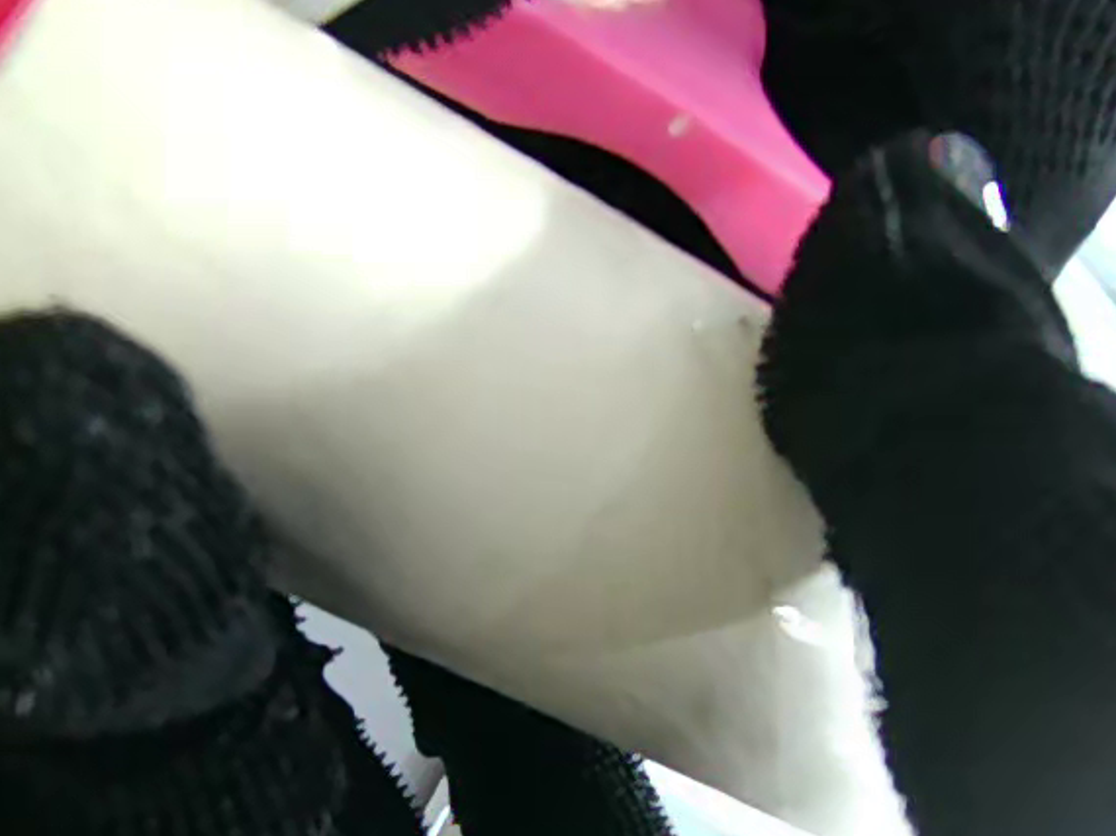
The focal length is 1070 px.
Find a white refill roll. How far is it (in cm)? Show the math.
Location: (459, 355)
Opposite edges: (374, 630), (624, 220)
Apparent size = sqrt((624 - 374)^2 + (630 - 220)^2) = 480 px
True size ≈ 4.6 cm
Depth = focal length * true size / apparent size = 1070 * 4.6 / 480 = 10.3 cm
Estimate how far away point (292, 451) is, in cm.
9.7
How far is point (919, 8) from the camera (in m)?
0.110
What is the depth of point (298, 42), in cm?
9.0
